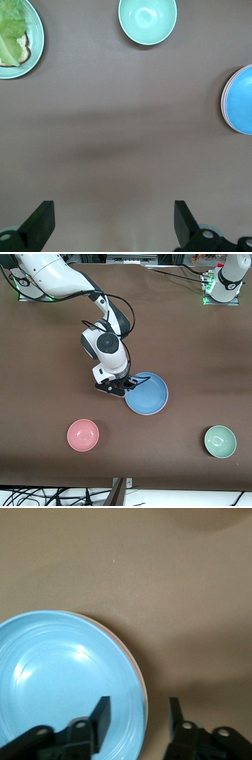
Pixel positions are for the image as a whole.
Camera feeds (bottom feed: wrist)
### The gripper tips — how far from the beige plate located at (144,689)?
roughly 33 millimeters

